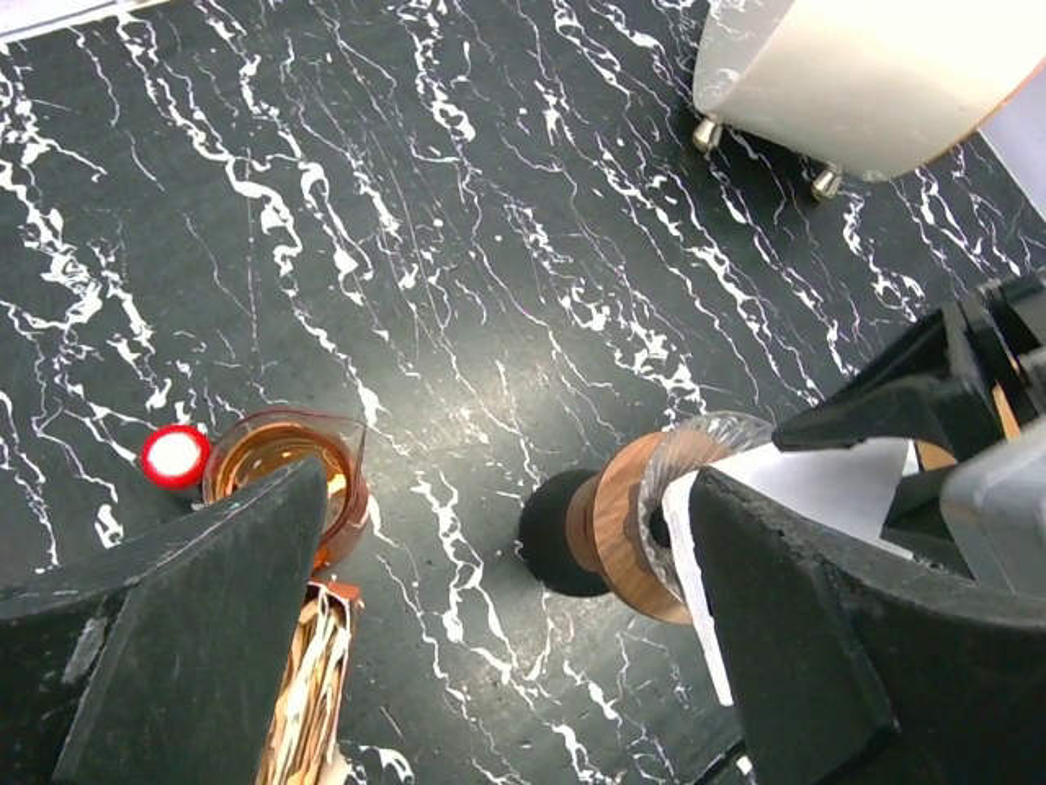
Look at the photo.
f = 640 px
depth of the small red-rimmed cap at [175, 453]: 340 mm
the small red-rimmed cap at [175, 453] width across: 35 mm
